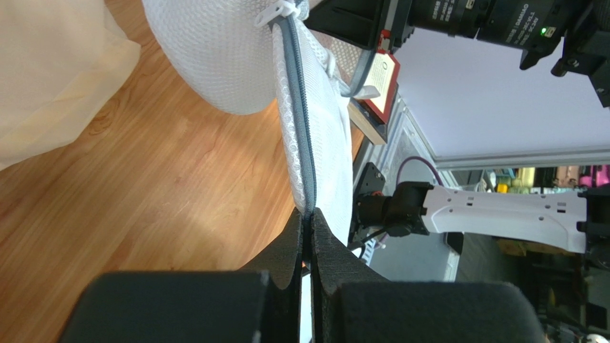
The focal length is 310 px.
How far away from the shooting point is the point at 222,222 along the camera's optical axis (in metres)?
0.405

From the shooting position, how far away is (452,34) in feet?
0.819

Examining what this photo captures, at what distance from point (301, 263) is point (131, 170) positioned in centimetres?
31.3

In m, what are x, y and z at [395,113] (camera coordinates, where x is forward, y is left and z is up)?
(0.727, -0.204, 0.144)

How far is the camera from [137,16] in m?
0.339

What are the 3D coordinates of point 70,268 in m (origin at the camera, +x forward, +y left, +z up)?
(0.291, 0.227, -0.090)

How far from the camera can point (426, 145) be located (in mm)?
836

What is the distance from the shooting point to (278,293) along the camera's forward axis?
41 millimetres

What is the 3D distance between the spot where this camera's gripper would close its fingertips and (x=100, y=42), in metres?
0.186

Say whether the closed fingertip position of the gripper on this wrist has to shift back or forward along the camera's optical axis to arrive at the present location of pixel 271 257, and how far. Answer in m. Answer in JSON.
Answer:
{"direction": "back", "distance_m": 0.063}

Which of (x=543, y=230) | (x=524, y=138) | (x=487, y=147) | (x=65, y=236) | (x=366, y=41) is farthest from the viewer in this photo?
(x=487, y=147)

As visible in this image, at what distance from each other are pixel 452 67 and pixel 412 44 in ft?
0.310

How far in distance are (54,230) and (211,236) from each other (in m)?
0.160

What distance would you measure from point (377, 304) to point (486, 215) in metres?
0.466

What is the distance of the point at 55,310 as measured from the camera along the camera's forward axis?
11.10 inches

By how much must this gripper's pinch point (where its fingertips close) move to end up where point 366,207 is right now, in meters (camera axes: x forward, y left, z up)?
(0.427, -0.107, -0.043)

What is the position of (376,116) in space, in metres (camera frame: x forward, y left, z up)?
(0.520, -0.112, 0.098)

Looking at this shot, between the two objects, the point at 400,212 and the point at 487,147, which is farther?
the point at 487,147

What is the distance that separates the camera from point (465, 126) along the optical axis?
0.742 metres

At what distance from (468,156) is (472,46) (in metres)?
0.331

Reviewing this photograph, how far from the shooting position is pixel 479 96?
0.660 m

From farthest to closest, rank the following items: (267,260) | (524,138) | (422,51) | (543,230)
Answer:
1. (524,138)
2. (422,51)
3. (543,230)
4. (267,260)

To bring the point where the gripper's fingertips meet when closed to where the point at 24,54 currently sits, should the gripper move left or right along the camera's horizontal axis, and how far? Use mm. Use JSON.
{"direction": "left", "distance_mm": 175}

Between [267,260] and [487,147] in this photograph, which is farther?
[487,147]

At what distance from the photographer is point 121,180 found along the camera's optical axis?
0.323 m

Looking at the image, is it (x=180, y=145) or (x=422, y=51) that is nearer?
(x=180, y=145)

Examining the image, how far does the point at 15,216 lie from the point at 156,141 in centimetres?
13.9
